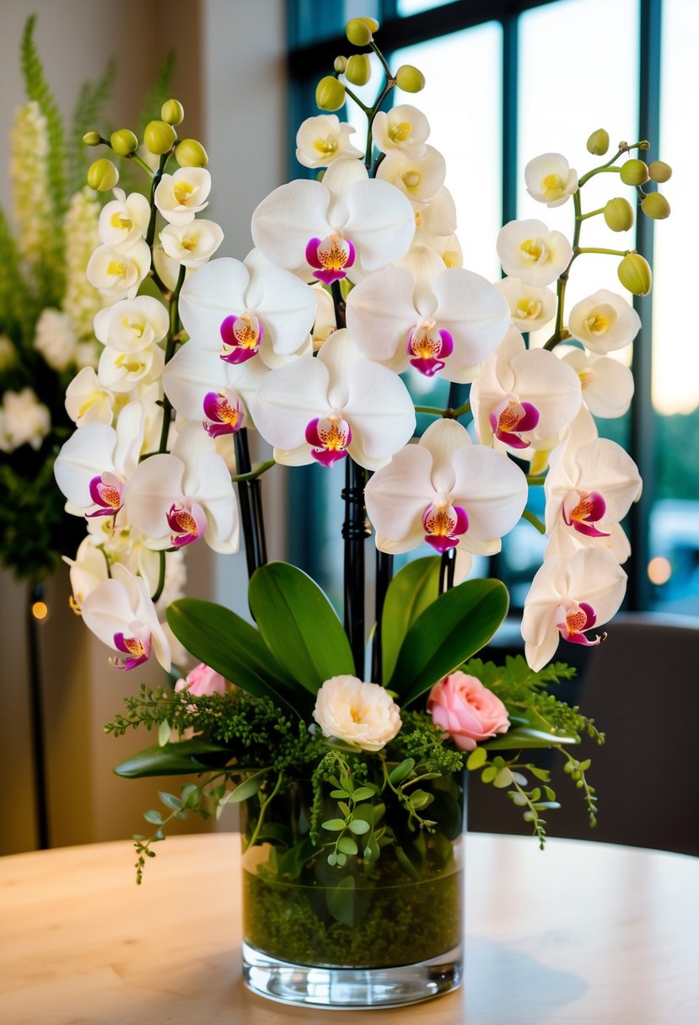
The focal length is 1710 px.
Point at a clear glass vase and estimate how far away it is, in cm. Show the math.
Location: (352, 910)
Opposite edges: (243, 900), (462, 920)
Size in pixels = sqrt((462 - 243)^2 + (920 - 900)^2) = 220 px
Physical size: about 13.1 cm
Distance from the camera = focal length * physical size / size in pixels = 1710 * 13.1 / 220 = 101.8 cm
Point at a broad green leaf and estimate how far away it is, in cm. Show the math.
Location: (299, 625)
Opposite edges: (261, 566), (331, 675)
Size in pixels = sqrt((331 - 261)^2 + (675 - 566)^2) = 130 px
Physical size: about 7.9 cm
Distance from the camera = focal length * physical size / size in pixels = 1710 * 7.9 / 130 = 103.9 cm
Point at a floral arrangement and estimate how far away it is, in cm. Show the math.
Location: (350, 413)
Opposite edges: (350, 923), (357, 18)
Size in pixels = sqrt((357 - 350)^2 + (923 - 18)^2) = 905 px
Physical size: about 53.6 cm
Distance from the camera = focal length * physical size / size in pixels = 1710 * 53.6 / 905 = 101.3 cm
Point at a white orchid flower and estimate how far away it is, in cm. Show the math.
Location: (334, 408)
Opposite edges: (252, 404), (414, 412)
Size in pixels = sqrt((414 - 252)^2 + (412 - 404)^2) = 162 px
Physical size: about 9.1 cm
Distance from the camera = focal length * physical size / size in pixels = 1710 * 9.1 / 162 = 96.1 cm
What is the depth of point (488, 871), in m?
1.288
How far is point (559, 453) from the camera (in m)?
0.982
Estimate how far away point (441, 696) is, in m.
1.043
